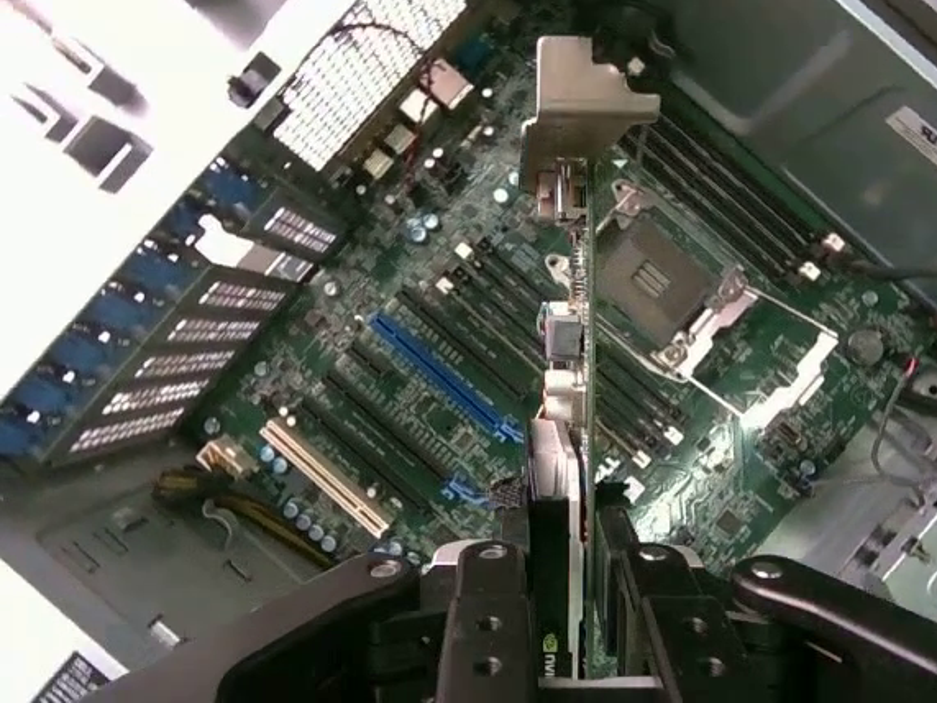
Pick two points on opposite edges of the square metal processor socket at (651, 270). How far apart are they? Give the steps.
Real size ≈ 4.8 cm
Endpoints: (618, 308), (676, 243)
Size in pixels = √((676 - 618)² + (308 - 243)²) = 87 px
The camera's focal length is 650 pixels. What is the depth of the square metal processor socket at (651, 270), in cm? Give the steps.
Distance from the camera = focal length × real size / size in pixels = 650 × 4.8 / 87 = 35.9 cm
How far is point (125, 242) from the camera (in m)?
0.208
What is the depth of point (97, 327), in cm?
24.4
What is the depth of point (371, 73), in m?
0.291
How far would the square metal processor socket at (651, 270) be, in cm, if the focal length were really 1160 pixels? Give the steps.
Distance from the camera = focal length × real size / size in pixels = 1160 × 4.8 / 87 = 64.0 cm
